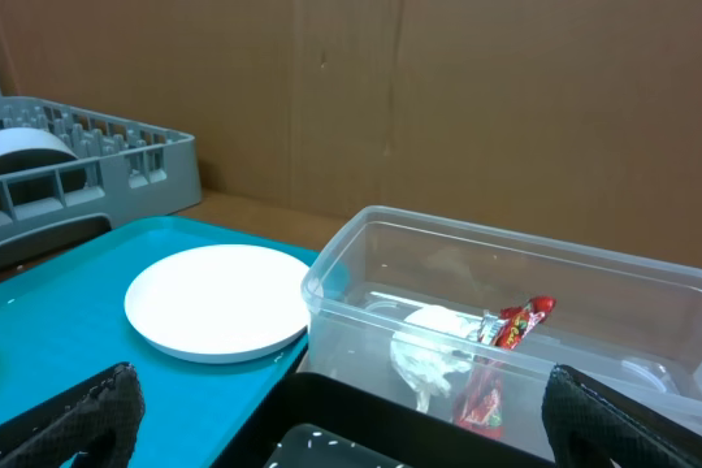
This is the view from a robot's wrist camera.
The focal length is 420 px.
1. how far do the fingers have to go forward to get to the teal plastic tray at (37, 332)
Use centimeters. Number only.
22.8
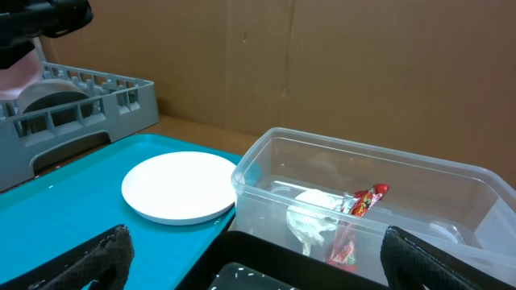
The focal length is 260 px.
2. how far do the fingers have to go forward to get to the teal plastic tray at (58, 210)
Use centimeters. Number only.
21.6
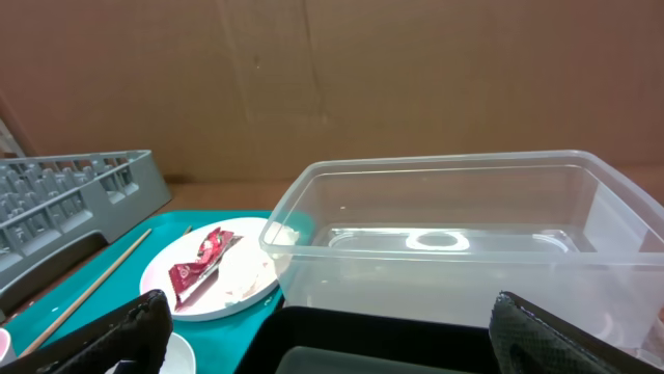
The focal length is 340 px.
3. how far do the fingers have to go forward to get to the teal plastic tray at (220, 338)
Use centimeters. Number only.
16.3
